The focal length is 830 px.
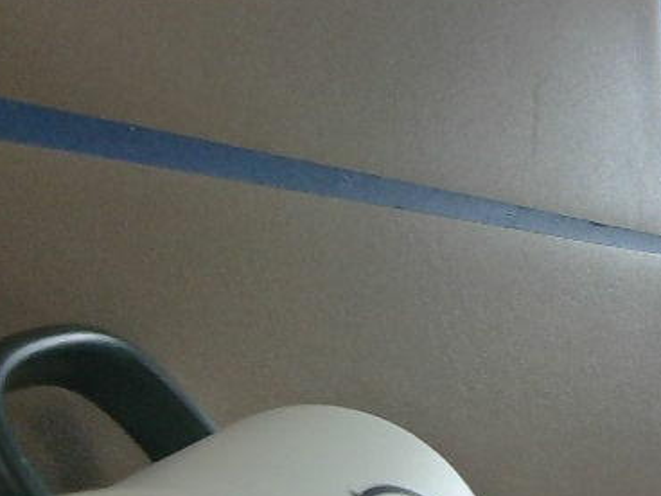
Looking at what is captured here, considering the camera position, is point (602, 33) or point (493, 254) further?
point (602, 33)

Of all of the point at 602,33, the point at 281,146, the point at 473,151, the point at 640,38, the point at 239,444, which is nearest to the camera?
the point at 239,444

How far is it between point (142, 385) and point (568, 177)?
0.234 m

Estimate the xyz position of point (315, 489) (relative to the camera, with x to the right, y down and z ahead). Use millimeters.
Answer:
(-2, 37, 130)

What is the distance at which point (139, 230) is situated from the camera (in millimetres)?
219

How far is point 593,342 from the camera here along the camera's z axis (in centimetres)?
36.2

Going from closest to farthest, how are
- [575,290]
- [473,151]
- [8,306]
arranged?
1. [8,306]
2. [473,151]
3. [575,290]

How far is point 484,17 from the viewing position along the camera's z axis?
0.335m

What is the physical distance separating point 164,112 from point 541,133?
0.608 ft

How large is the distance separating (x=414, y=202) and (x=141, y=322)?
0.113 m

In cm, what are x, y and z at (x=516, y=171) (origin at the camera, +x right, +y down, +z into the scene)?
(7.6, -3.1, 33.7)

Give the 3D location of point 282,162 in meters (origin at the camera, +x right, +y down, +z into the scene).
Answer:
(-0.014, -0.026, 0.253)

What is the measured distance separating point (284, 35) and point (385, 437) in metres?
0.141

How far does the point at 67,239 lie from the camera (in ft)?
0.675

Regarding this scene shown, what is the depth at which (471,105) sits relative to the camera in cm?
32.2

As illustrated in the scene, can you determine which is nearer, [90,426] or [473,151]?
[90,426]

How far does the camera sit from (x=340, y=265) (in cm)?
26.4

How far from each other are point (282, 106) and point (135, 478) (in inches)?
5.96

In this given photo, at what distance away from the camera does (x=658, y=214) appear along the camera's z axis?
42.2 cm

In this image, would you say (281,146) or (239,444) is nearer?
(239,444)

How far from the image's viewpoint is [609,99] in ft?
1.313

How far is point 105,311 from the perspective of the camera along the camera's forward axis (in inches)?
8.26

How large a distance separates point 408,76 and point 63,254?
0.144 meters
